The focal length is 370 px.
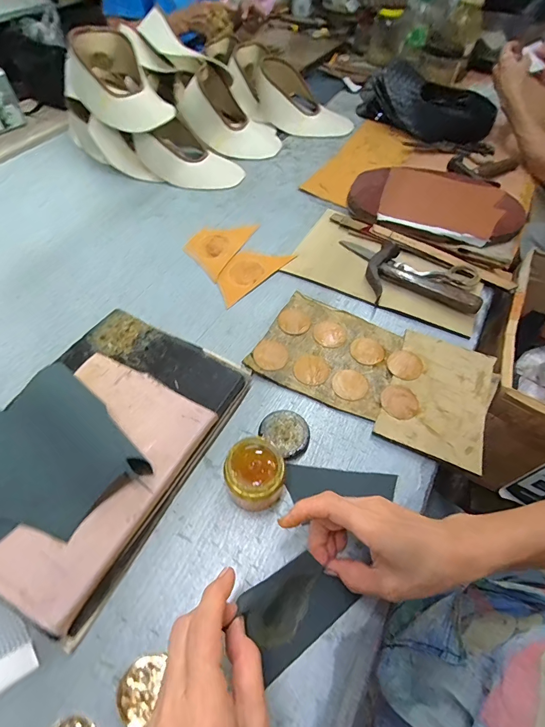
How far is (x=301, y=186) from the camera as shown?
0.735 metres

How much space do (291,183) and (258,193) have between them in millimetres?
78

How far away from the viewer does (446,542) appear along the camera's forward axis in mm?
298

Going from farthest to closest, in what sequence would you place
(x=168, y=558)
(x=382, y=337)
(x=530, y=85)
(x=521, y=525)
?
(x=530, y=85)
(x=382, y=337)
(x=168, y=558)
(x=521, y=525)

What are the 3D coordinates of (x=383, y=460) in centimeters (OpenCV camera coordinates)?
(12.6, 11.0, 41.5)

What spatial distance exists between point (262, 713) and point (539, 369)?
66.0cm

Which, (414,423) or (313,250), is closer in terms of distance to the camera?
(414,423)

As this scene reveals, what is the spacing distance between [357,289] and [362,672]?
18.26 inches

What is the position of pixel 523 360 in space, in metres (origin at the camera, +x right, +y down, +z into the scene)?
(0.457, -0.006, 0.666)

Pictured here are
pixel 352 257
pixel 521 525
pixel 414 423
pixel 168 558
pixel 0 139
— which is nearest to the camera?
pixel 521 525

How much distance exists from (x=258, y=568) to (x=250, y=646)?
95 millimetres

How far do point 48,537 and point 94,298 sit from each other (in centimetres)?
34.2

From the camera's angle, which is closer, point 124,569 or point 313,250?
point 124,569

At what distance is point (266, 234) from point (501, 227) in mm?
439

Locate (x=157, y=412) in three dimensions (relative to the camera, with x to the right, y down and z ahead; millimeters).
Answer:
(-125, 53, 395)

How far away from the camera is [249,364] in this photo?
1.536 ft

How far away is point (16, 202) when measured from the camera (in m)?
0.667

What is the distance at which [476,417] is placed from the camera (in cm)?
43.8

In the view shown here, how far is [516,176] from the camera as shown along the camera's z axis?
778mm

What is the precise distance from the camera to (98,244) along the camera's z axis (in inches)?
24.42

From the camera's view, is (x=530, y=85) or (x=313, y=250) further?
(x=530, y=85)

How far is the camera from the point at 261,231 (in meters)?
0.646

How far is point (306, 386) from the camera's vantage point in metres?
0.459
